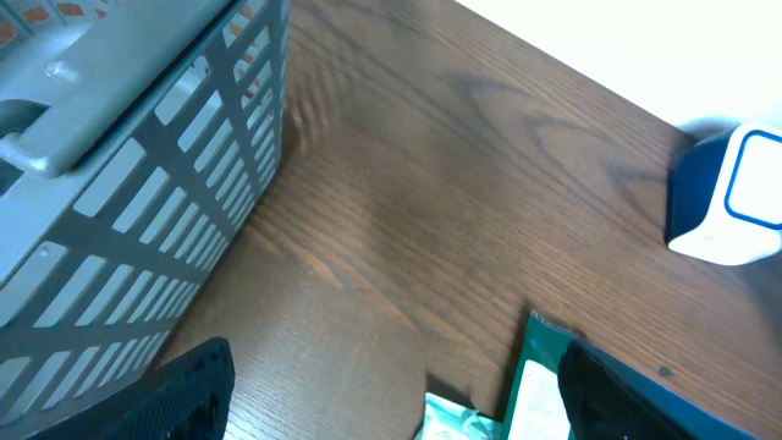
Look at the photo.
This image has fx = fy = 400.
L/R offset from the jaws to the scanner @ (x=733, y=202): 31.4 centimetres right
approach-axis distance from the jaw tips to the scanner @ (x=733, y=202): 26.4 centimetres
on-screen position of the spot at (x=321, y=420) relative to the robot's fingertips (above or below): below
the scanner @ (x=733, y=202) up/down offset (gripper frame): 7.3 centimetres down
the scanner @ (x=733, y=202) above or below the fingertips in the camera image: above
